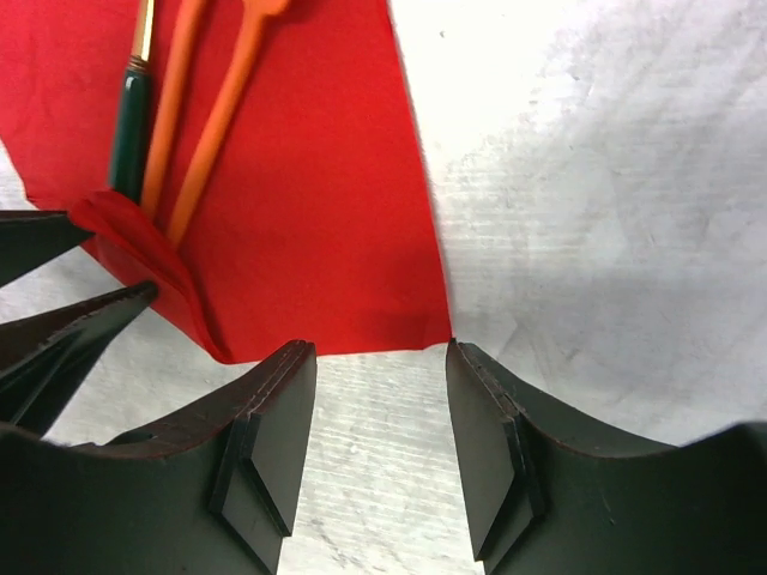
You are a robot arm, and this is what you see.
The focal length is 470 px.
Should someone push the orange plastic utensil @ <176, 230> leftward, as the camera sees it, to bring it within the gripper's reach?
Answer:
no
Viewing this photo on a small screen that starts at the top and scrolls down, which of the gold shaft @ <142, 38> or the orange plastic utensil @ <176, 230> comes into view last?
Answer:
the orange plastic utensil
